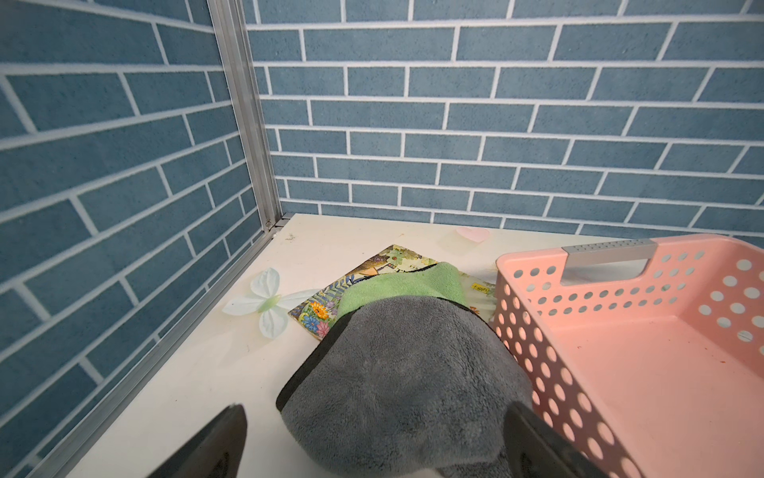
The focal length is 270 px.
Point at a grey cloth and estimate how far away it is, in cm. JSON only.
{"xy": [399, 405], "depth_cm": 17.3}
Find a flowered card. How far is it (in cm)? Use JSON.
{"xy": [314, 312], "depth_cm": 29.2}
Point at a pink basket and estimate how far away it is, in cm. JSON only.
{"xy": [640, 354], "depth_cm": 24.8}
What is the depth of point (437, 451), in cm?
14.7
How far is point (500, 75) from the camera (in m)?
0.37
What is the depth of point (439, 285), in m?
0.29
